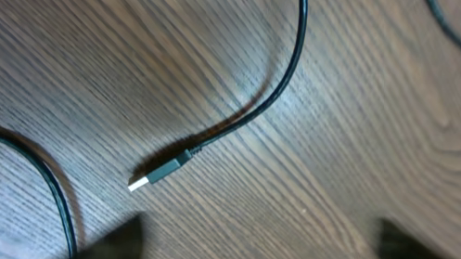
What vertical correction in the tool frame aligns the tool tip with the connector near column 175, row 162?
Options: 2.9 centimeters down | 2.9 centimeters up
2.9 centimeters down

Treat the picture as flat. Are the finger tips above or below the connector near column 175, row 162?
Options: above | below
below

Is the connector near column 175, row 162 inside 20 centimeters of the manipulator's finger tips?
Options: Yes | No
Yes

